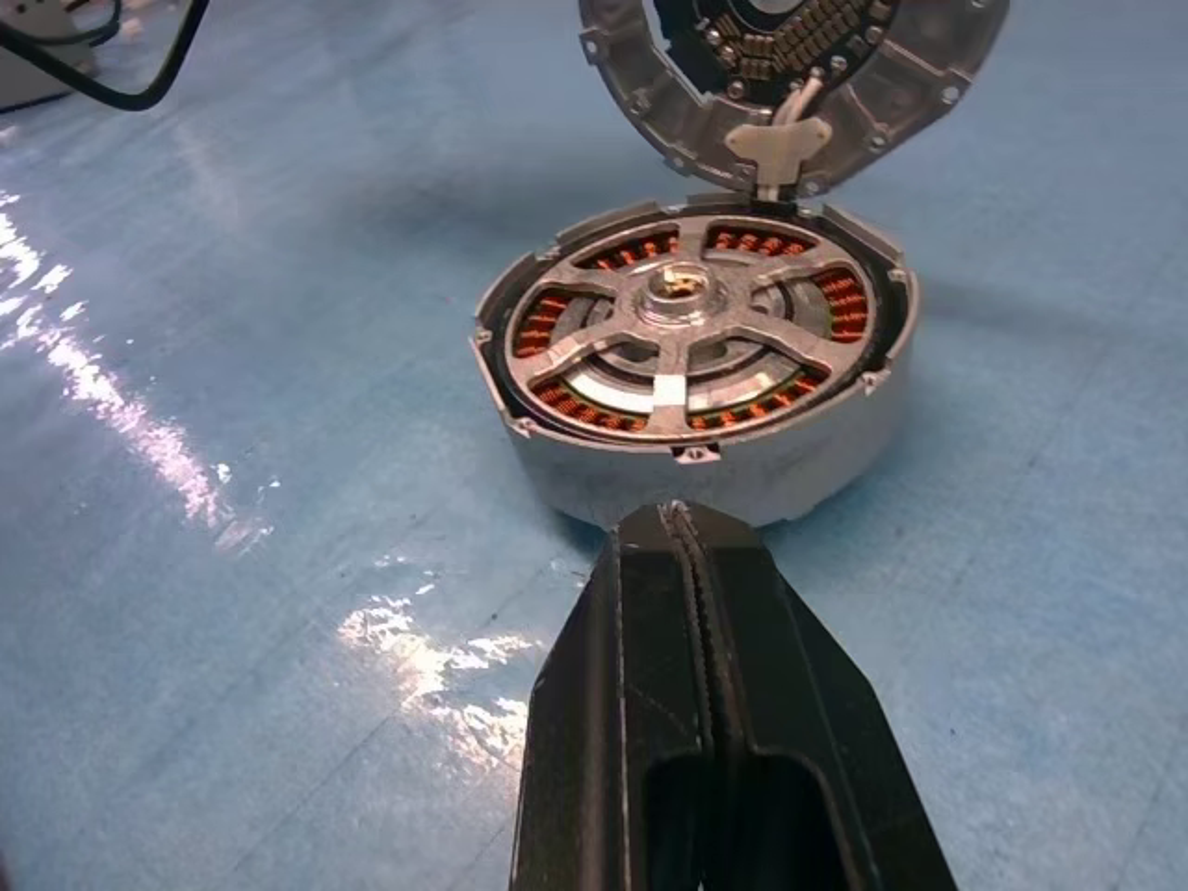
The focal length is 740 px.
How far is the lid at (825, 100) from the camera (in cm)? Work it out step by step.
Real size: about 7.9 cm
Endpoints: (617, 100), (958, 100)
Apparent size = 958 - 617 = 341 px
Distance from the camera = focal length * real size / apparent size = 740 * 7.9 / 341 = 17.1 cm
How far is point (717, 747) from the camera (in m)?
0.062
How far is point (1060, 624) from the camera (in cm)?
13.0
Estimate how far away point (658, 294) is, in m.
0.167
